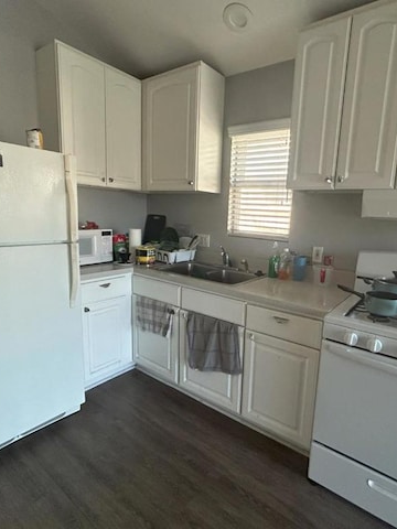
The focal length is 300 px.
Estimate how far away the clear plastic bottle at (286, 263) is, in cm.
225.2
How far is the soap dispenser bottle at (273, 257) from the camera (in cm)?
228.7
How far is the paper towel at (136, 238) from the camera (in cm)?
266.4
